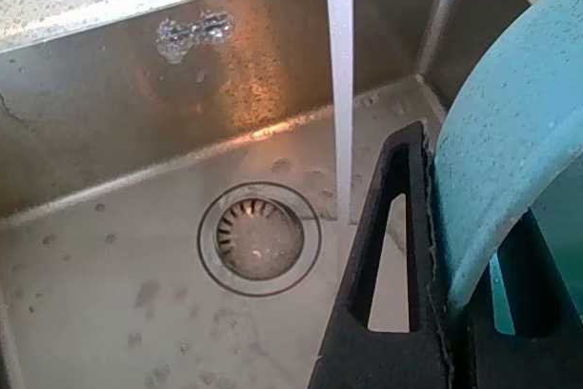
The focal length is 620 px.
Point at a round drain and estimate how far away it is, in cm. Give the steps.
Position in the image: (259, 230)
Endpoints: (197, 238), (319, 238)
Span in the image = 319 − 197 = 122 px
True span ≈ 11.6 cm
Depth = focal length × true span / span in the image = 620 × 11.6 / 122 = 59.0 cm
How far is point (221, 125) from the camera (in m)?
0.605
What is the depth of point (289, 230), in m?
0.602
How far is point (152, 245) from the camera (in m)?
0.579
